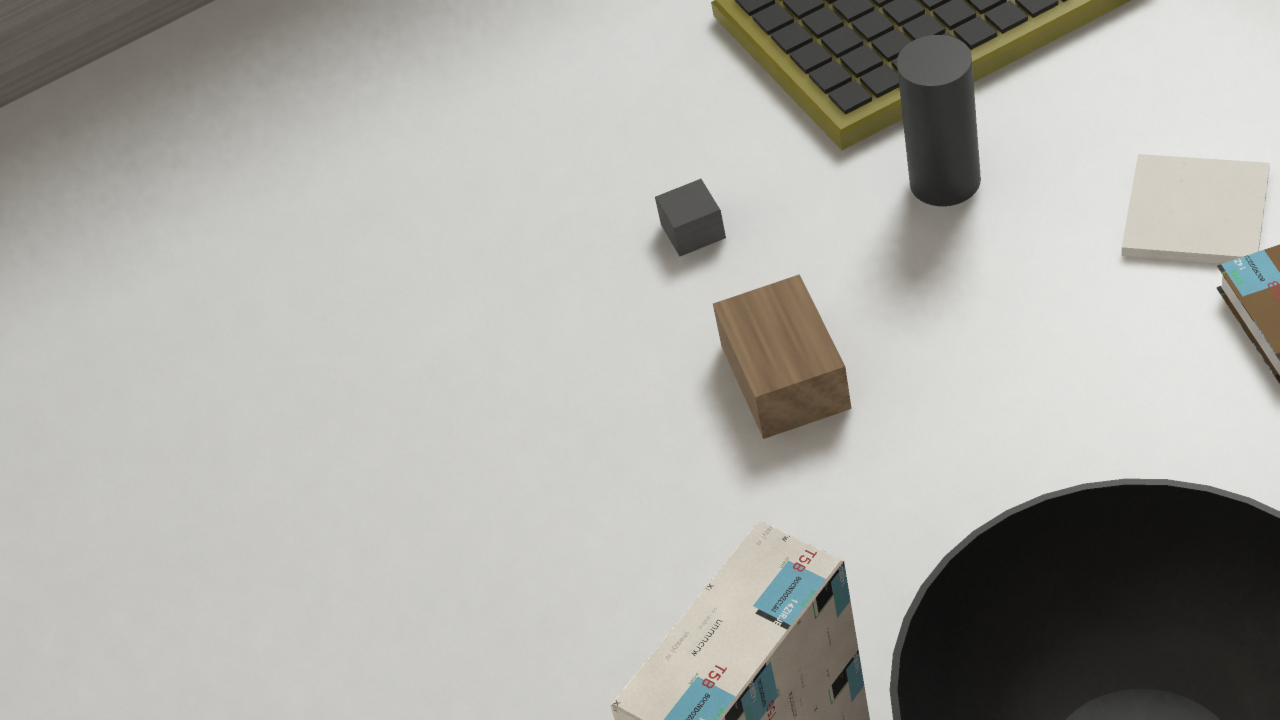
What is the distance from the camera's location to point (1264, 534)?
3.118 ft

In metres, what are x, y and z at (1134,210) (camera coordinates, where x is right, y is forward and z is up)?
(0.236, 1.147, 0.071)

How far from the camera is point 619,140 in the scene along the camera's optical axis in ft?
4.081

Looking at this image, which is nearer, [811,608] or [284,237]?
[811,608]

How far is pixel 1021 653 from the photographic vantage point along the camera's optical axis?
98.0cm

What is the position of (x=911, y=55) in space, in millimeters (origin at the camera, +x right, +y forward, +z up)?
(128, 1132, 144)

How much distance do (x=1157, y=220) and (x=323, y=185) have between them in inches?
16.88

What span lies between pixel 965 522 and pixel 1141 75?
11.47 inches

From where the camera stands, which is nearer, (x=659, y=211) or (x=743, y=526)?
(x=743, y=526)

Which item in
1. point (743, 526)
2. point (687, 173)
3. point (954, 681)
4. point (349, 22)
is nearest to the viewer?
point (954, 681)

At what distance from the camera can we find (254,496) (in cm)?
112.6

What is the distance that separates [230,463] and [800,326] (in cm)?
27.9

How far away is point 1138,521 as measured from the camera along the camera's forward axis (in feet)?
3.191

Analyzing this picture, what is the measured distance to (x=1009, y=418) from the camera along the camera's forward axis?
3.560 ft

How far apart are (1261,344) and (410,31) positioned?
50.5cm

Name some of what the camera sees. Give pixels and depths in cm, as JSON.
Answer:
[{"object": "block", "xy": [690, 217], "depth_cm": 117.1}, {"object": "cylinder", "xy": [939, 119], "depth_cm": 113.2}]

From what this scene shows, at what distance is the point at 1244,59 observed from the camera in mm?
1209

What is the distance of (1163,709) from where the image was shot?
97.1cm
